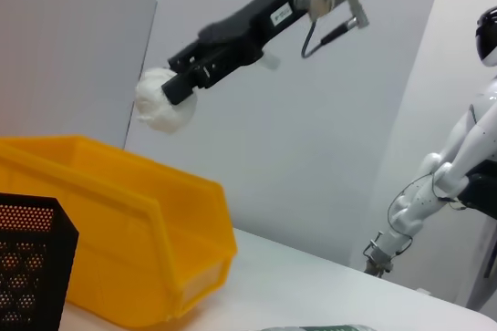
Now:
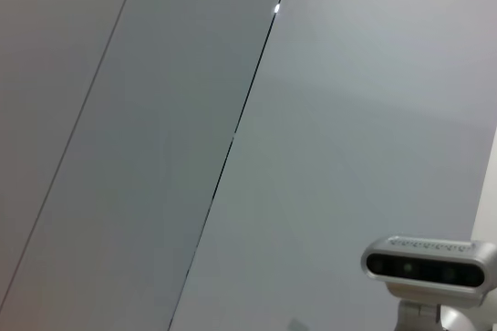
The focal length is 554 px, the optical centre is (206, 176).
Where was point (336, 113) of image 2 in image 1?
out of view
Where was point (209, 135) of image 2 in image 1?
out of view
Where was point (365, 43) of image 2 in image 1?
out of view
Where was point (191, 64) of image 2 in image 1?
out of view
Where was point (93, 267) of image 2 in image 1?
[50, 5]
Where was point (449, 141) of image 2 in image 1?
out of view
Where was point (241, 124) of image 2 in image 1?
out of view
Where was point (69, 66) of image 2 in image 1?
out of view
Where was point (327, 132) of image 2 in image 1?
out of view
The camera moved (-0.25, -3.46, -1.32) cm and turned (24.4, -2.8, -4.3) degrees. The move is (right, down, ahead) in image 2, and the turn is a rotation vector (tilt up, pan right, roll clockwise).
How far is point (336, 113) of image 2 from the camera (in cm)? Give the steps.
Same point in image 1: out of view, so can't triangulate
Estimated depth ≈ 93.3 cm
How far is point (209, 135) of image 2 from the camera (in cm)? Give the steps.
Same point in image 1: out of view, so can't triangulate
Estimated depth ≈ 87.1 cm
